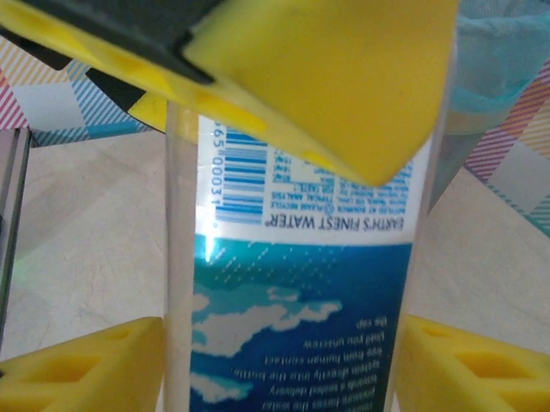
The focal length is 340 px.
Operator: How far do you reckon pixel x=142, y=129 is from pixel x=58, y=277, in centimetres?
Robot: approximately 36.8 cm
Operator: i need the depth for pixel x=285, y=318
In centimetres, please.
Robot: approximately 6.2 cm
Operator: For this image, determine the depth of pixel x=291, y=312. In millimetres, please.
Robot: approximately 62 mm
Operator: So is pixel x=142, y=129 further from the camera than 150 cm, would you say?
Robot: no
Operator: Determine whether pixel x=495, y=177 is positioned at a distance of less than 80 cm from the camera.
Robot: yes
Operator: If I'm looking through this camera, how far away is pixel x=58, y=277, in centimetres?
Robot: approximately 38.9 cm
